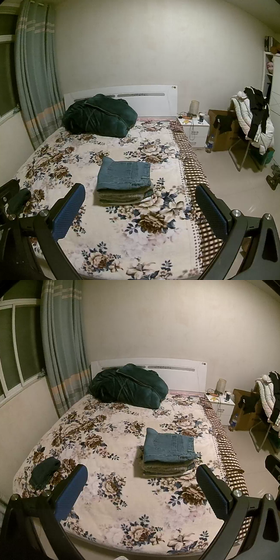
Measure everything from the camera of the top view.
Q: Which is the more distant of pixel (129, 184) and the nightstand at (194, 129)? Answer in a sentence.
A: Between the nightstand at (194, 129) and pixel (129, 184), the one that lies farther from the camera is the nightstand at (194, 129).
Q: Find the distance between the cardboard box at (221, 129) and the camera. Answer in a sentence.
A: The cardboard box at (221, 129) lies at roughly 155 centimetres from the camera.
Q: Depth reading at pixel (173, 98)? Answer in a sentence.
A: The depth at pixel (173, 98) is 178 centimetres.
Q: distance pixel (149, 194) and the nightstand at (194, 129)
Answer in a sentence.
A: The direct distance between pixel (149, 194) and the nightstand at (194, 129) works out to 130 centimetres.
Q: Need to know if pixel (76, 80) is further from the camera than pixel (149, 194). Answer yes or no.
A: Yes.
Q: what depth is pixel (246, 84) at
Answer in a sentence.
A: The estimated depth of pixel (246, 84) from the camera is 161 centimetres.
